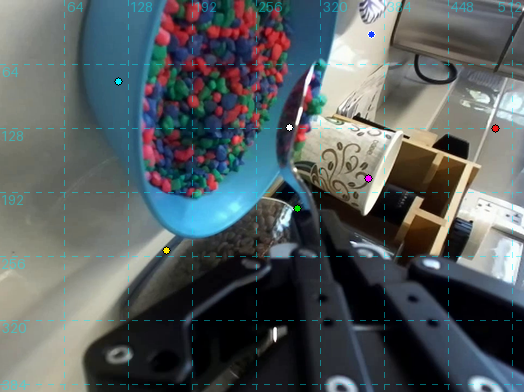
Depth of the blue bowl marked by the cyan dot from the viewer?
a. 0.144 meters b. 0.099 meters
a. 0.144 meters
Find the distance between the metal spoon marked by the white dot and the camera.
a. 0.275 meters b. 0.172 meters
b. 0.172 meters
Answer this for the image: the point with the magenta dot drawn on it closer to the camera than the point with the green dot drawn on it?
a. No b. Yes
b. Yes
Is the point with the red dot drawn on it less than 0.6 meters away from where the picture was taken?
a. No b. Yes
a. No
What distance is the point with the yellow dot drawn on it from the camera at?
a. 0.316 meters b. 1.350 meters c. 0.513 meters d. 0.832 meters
a. 0.316 meters
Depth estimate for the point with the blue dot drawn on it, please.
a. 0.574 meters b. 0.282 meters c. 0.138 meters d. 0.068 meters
a. 0.574 meters
